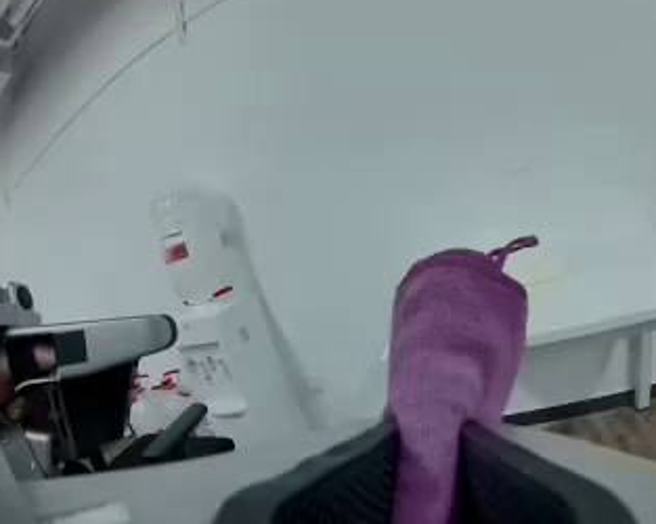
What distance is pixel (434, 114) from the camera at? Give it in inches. ~40.3 in.
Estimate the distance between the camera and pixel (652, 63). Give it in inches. ~25.2 in.
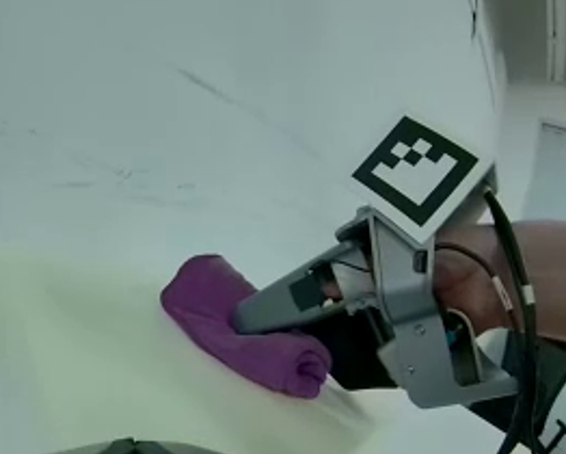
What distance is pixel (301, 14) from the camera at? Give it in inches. ~21.4 in.
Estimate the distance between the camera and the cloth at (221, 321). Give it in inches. ~9.7 in.
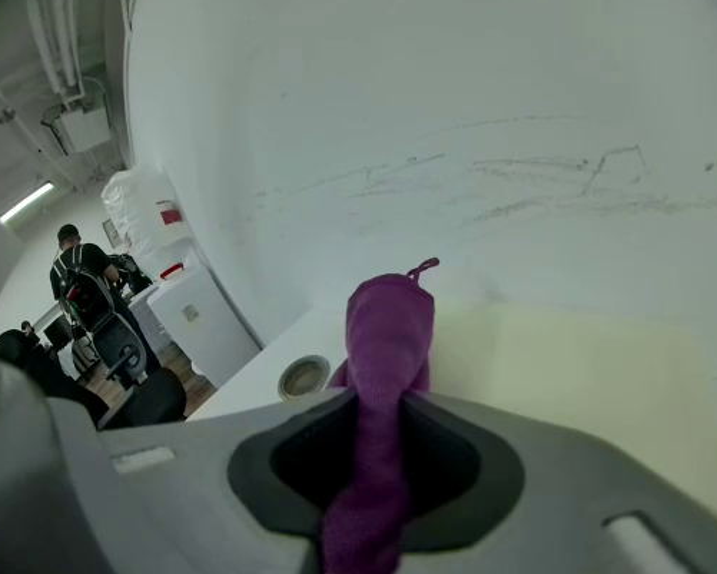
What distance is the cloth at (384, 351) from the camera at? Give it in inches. ~4.1 in.
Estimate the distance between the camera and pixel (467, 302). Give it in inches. ~7.0 in.
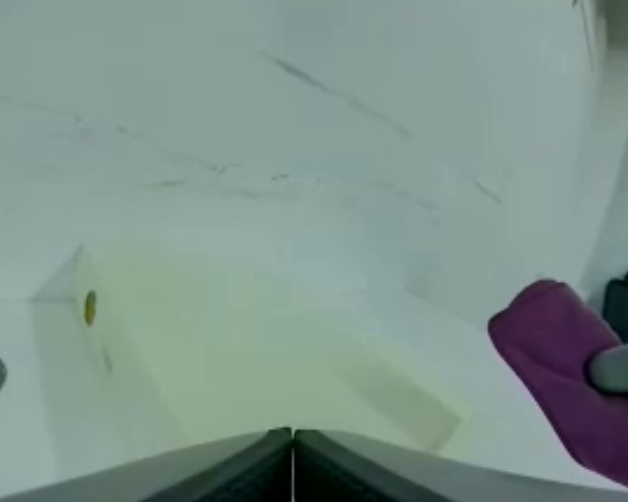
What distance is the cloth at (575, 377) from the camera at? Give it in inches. ~7.2 in.
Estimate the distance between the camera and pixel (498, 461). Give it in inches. ~11.5 in.
